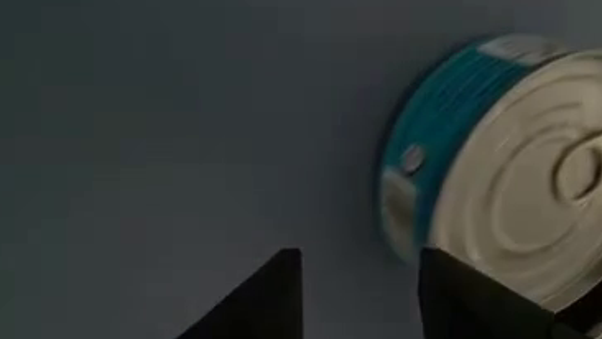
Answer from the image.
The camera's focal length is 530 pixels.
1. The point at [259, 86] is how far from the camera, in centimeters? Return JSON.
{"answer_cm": 13.7}
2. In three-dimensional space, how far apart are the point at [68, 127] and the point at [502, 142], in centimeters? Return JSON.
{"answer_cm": 10.5}
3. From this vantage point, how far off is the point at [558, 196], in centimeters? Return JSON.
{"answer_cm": 14.9}
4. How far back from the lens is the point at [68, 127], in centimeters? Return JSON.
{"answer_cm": 12.4}
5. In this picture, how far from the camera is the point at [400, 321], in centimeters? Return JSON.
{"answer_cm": 19.1}
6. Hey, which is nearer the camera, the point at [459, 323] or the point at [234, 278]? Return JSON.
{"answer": "point at [459, 323]"}
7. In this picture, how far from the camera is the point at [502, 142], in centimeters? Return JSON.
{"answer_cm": 13.3}
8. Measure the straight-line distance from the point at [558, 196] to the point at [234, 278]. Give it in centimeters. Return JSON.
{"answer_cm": 9.6}
